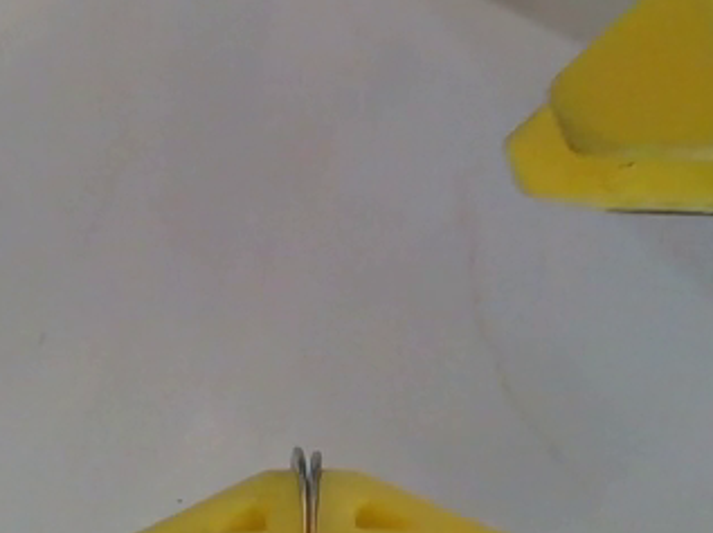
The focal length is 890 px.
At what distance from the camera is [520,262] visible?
1.574 feet

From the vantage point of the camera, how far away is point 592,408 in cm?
43.3

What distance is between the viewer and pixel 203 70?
1.687 ft

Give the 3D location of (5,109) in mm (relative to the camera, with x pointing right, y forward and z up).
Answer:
(-190, 462, 85)

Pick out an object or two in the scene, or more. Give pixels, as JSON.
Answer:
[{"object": "keyring", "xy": [307, 477]}]

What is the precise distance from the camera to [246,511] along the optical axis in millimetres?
84

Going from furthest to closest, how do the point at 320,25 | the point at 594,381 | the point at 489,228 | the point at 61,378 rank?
1. the point at 320,25
2. the point at 489,228
3. the point at 594,381
4. the point at 61,378

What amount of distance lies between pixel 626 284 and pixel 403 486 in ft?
0.59

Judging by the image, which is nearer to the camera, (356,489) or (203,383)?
(356,489)

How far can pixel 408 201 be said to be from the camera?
1.601 feet

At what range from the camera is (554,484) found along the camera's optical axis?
1.325 feet

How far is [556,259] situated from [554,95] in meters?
0.34

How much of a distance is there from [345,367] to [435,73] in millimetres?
229

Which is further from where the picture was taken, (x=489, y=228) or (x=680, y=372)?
(x=489, y=228)

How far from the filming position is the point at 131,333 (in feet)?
1.31

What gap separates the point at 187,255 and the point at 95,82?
0.432 feet

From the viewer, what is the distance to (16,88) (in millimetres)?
472

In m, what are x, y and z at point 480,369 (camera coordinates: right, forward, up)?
(0.058, 0.432, -0.049)
